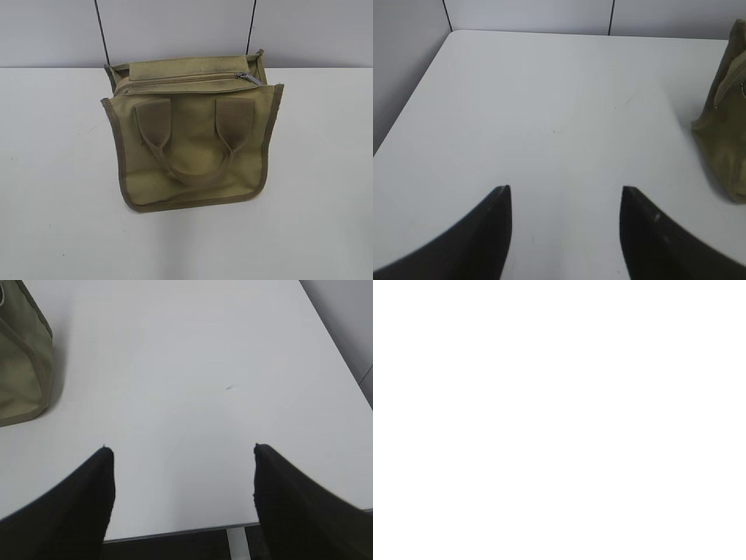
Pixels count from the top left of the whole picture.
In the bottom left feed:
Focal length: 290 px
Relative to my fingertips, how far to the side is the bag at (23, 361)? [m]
left: 0.192
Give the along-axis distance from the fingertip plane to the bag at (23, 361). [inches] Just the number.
9.8
